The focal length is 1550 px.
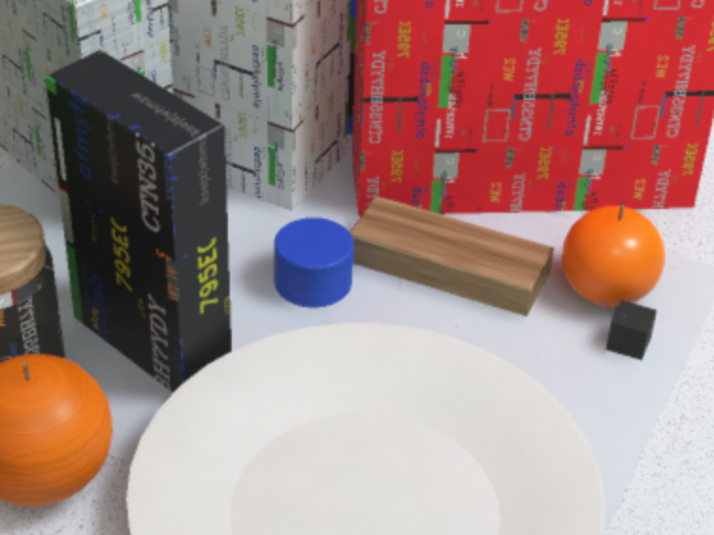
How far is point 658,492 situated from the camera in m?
0.819

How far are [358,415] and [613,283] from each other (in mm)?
169

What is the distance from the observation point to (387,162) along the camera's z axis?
95.9 centimetres

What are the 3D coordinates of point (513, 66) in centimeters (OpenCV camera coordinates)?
(9.3, -11.9, 91.9)

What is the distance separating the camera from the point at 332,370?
0.861 m

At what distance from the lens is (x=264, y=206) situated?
0.991 m

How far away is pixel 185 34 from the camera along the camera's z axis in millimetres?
944

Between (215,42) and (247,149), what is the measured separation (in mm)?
75

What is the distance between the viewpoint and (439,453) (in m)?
0.829

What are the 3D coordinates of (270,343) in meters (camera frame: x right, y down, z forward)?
(-0.048, 0.042, 0.861)

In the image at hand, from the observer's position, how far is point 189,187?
0.771 m

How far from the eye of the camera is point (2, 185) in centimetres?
100.0

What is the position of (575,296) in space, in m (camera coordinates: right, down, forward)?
(0.131, 0.018, 0.934)

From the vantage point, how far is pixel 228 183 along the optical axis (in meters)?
1.002
